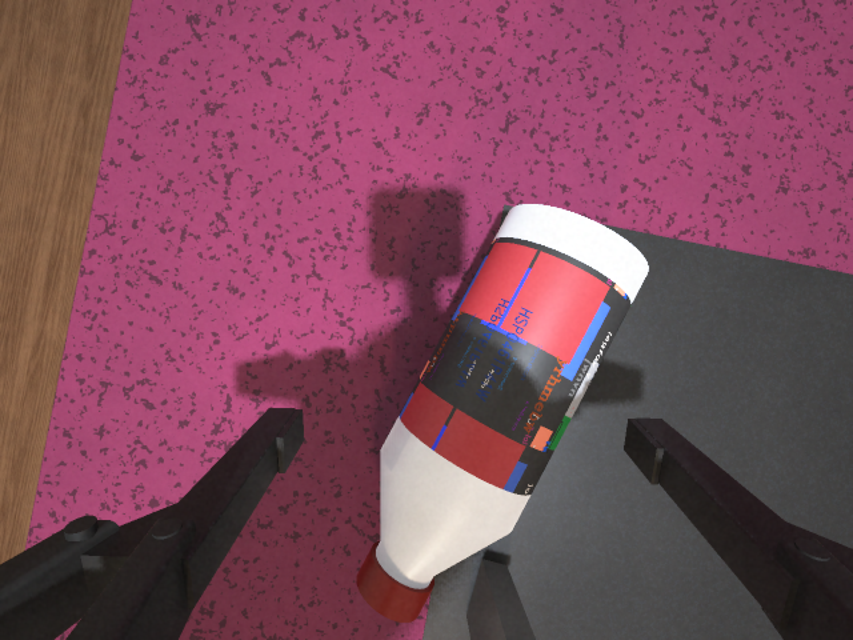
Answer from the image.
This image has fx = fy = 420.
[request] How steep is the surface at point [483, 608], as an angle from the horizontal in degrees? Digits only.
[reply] 90
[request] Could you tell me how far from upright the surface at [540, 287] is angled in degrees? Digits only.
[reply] 70
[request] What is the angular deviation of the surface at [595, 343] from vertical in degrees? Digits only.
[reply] 54
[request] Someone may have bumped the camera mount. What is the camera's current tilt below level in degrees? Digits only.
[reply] 88
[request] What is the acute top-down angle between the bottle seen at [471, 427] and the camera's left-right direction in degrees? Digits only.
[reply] 62
